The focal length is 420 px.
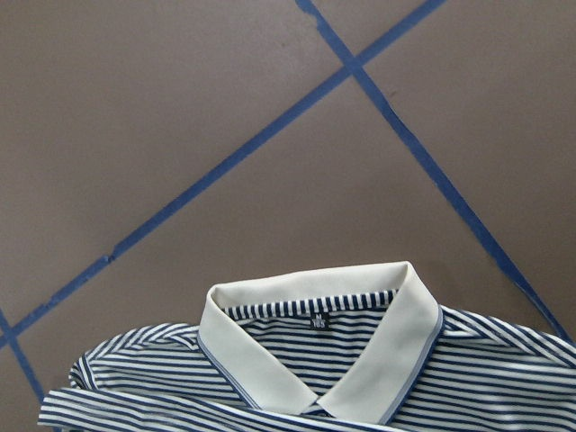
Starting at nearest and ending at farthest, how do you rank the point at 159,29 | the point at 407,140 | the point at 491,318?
the point at 491,318
the point at 407,140
the point at 159,29

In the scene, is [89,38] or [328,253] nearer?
[328,253]

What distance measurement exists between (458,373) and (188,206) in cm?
24.7

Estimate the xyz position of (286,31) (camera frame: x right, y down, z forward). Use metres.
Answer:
(-0.002, -0.152, 0.346)

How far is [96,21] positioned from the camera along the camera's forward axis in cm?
38.6

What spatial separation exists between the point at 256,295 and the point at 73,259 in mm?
178

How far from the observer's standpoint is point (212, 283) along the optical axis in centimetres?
34.7

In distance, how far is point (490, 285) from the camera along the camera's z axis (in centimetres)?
30.3

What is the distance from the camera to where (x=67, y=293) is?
14.74 inches

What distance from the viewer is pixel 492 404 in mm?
291

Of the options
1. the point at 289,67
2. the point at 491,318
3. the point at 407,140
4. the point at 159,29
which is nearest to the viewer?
the point at 491,318

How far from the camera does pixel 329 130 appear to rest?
0.334m

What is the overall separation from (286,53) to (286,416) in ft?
0.942

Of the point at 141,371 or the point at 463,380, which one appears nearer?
the point at 463,380

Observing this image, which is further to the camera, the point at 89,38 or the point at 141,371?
the point at 89,38

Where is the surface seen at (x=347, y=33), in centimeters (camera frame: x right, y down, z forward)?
(4.7, -14.6, 33.5)

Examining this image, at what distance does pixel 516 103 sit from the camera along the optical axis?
1.002 ft

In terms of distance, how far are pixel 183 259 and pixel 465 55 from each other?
27.7 cm

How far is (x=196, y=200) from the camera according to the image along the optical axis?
354 mm

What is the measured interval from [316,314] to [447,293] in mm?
99

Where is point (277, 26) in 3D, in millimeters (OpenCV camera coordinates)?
(-10, -157, 348)

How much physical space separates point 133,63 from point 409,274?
0.299 meters

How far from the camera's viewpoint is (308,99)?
0.339m
